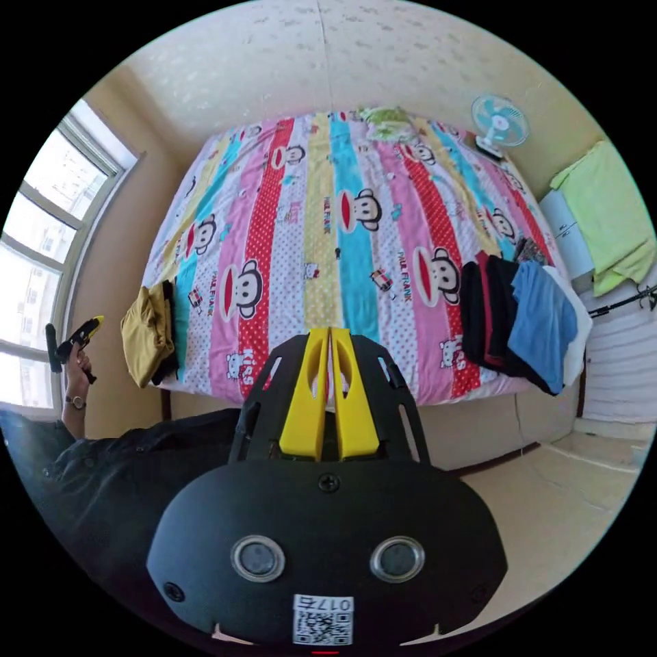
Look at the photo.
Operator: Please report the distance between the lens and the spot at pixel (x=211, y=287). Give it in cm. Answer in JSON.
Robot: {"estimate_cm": 61.0}
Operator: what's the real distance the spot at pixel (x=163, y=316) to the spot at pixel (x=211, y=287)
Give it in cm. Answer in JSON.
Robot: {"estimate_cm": 21.2}
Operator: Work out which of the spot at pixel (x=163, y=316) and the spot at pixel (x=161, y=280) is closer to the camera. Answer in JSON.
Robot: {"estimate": "spot at pixel (x=163, y=316)"}
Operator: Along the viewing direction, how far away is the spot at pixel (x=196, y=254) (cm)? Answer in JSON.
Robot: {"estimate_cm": 63.5}
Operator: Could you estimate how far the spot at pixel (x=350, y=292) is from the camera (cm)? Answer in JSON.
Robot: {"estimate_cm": 56.4}
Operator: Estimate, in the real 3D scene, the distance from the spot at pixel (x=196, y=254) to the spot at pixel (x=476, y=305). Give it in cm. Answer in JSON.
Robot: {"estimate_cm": 103.5}
